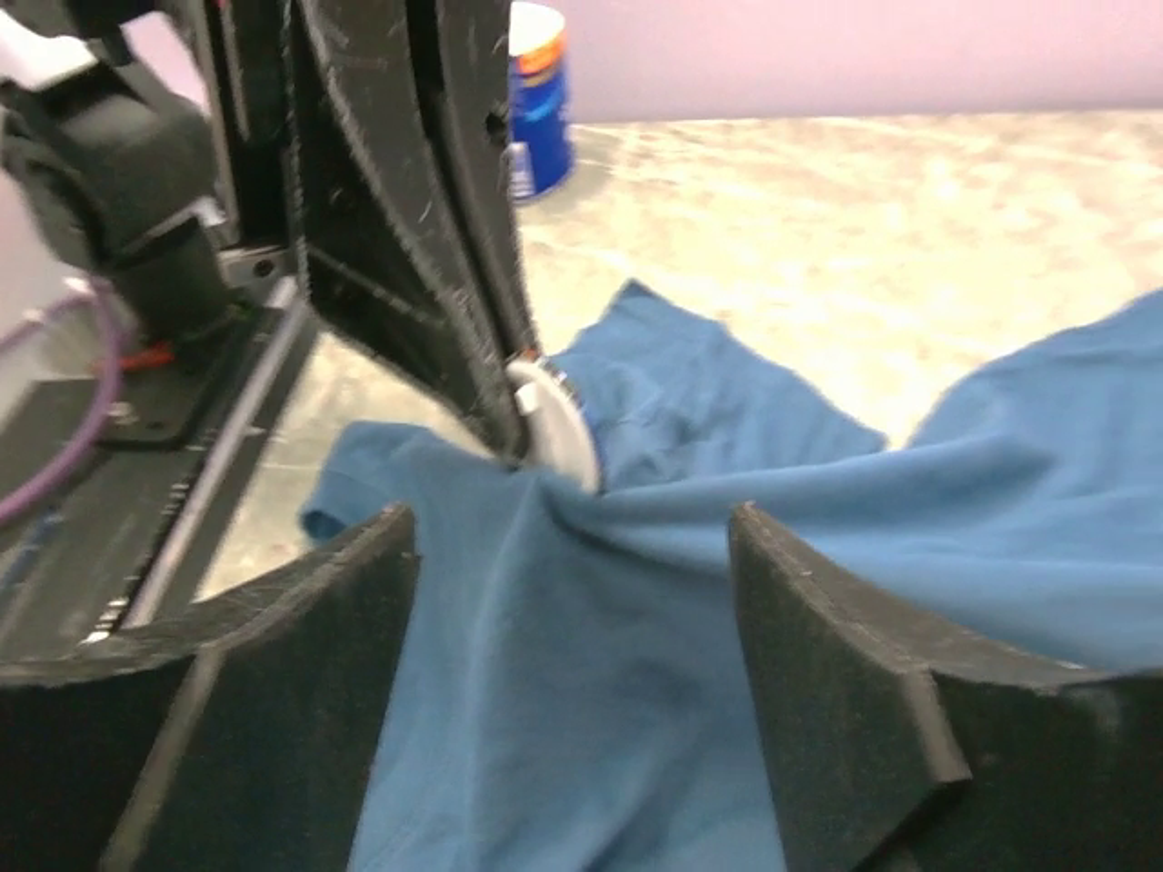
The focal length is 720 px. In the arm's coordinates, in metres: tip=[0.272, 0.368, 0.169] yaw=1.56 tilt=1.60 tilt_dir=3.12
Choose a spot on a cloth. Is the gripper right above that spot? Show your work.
Cloth: pixel (571, 731)
Spot straight below the gripper: (600, 750)
Offset right in the image ~ -0.011 m
Offset up in the image ~ 0.007 m
Image right, in the arm's axes = (cos(yaw), sin(yaw)) = (cos(1.56), sin(1.56)) = (0.011, 1.000)
Image up, in the arm's axes = (-sin(yaw), cos(yaw)) = (-1.000, 0.011)
Move = offset right * image right + offset up * image up = -0.011 * (0.011, 1.000) + 0.007 * (-1.000, 0.011) = (-0.007, -0.011) m
Goal = tip + move = (0.272, 0.368) + (-0.007, -0.011) = (0.265, 0.357) m
Length of the move = sqrt((-0.007)**2 + (-0.011)**2) = 0.013 m
Lined up (within 0.02 m)? 0.013 < 0.02, so yes
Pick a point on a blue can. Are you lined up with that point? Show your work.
Blue can: pixel (538, 146)
Spot straight below the gripper: (600, 750)
Offset right in the image ~ -0.041 m
Offset up in the image ~ 0.387 m
Image right, in the arm's axes = (cos(yaw), sin(yaw)) = (cos(1.56), sin(1.56)) = (0.011, 1.000)
Image up, in the arm's axes = (-sin(yaw), cos(yaw)) = (-1.000, 0.011)
Move = offset right * image right + offset up * image up = -0.041 * (0.011, 1.000) + 0.387 * (-1.000, 0.011) = (-0.387, -0.037) m
Goal = tip + move = (0.272, 0.368) + (-0.387, -0.037) = (-0.115, 0.331) m
Length of the move = sqrt((-0.387)**2 + (-0.037)**2) = 0.389 m
Lined up (within 0.02 m)? 0.389 >= 0.02, so no
